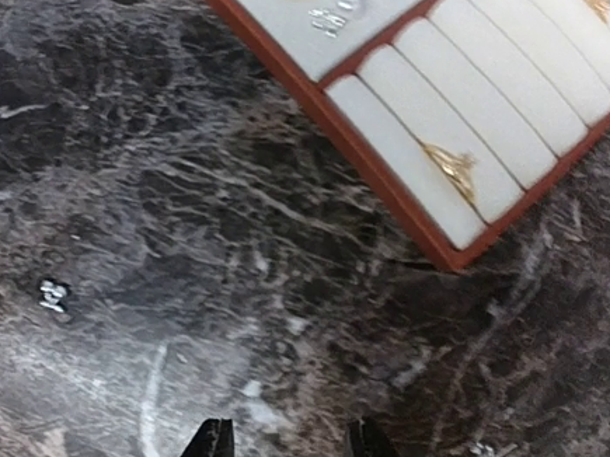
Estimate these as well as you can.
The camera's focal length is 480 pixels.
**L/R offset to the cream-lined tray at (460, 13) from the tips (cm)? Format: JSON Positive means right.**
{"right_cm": 4.9}

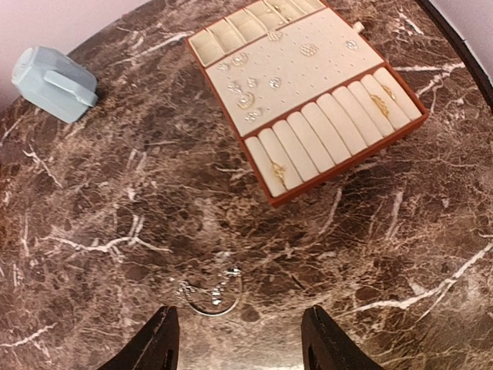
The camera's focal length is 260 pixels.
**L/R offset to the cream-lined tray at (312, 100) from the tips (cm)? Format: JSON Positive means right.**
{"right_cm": 6.0}

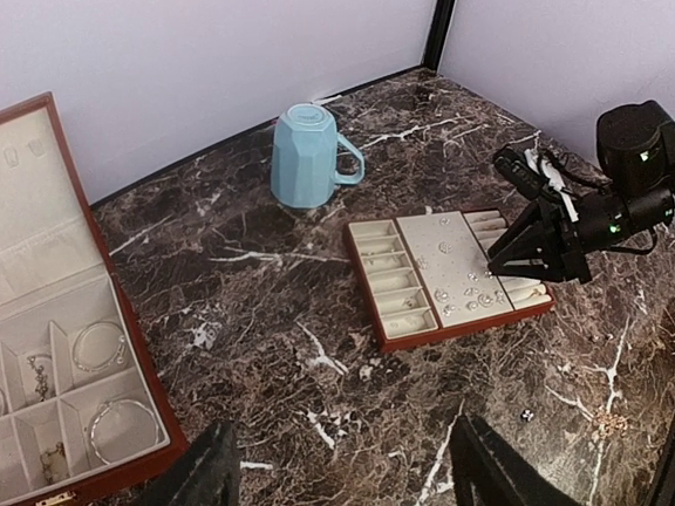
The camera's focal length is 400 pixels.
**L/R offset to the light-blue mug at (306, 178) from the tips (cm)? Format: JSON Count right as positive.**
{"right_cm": -4.0}

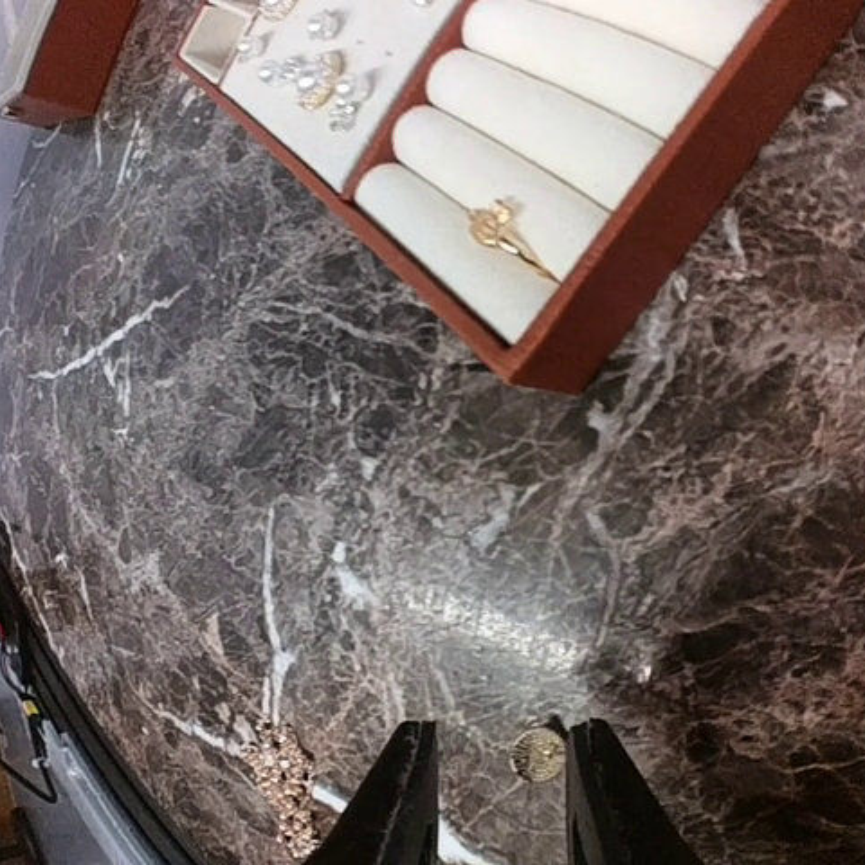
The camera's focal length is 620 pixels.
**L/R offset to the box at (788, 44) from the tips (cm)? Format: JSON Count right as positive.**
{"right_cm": 4.4}

